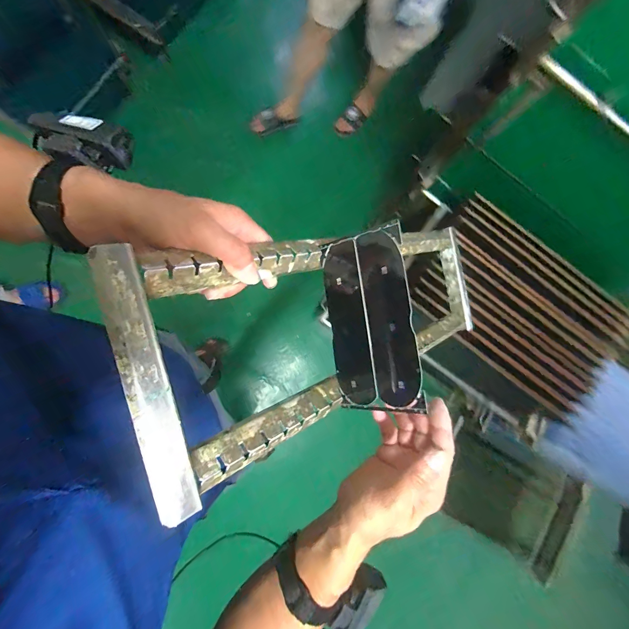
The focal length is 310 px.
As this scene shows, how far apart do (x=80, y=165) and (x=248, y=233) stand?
13.7 cm

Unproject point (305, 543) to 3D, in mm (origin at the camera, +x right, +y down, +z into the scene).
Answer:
(-9, 225, 306)

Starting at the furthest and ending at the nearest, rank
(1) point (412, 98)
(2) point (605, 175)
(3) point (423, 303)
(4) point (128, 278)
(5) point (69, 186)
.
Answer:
(1) point (412, 98) → (2) point (605, 175) → (3) point (423, 303) → (5) point (69, 186) → (4) point (128, 278)

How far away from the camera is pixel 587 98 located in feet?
1.705

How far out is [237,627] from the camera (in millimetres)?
310

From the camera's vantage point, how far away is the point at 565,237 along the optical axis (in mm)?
932

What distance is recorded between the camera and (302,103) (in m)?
1.529

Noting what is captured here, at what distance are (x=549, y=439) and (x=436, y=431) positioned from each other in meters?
1.460

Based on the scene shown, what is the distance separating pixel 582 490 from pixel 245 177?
7.308 ft

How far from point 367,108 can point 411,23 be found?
0.724 metres

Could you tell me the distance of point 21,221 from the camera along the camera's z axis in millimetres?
281

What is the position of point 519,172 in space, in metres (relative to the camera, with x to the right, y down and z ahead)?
(0.632, -0.439, 0.963)

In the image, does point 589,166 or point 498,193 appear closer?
point 589,166

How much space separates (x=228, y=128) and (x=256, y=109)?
0.165m

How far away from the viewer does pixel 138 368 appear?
0.194m

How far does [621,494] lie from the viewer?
1.146m

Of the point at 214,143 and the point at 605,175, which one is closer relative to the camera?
the point at 605,175

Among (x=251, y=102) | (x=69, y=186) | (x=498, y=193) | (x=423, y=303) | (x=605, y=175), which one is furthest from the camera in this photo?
(x=251, y=102)

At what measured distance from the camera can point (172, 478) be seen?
0.651ft

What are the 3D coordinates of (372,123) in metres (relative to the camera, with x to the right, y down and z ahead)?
(0.332, -1.091, 1.783)

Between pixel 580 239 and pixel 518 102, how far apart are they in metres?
0.485

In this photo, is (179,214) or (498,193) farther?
(498,193)

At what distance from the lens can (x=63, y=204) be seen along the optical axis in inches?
9.63
